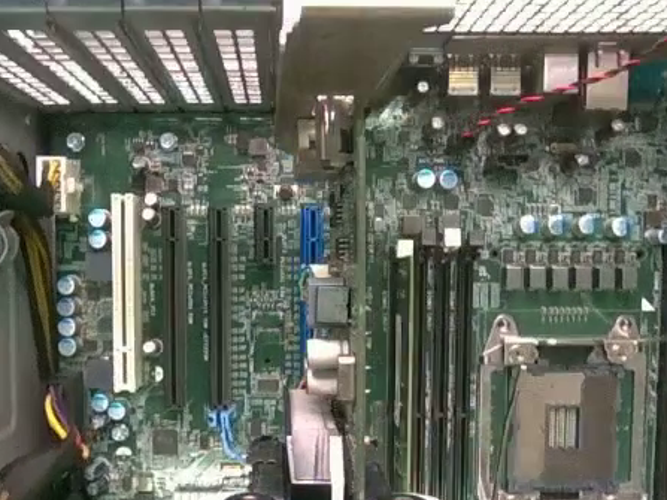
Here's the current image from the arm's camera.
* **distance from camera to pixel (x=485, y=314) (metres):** 0.271
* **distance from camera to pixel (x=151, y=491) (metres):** 0.255
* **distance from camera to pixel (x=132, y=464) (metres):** 0.255
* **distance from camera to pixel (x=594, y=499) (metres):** 0.271
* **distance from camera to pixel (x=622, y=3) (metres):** 0.207
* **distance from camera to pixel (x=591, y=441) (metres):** 0.273
